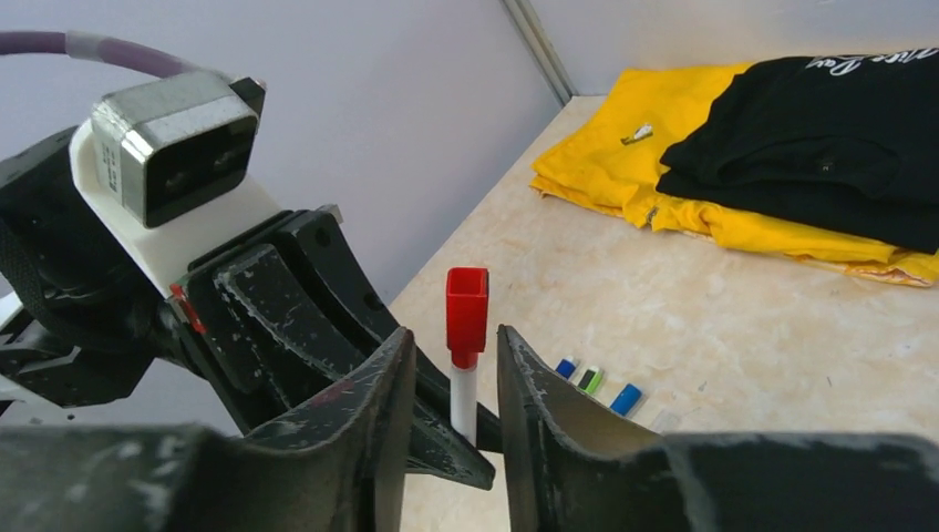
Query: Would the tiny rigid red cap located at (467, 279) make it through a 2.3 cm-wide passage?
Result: Yes
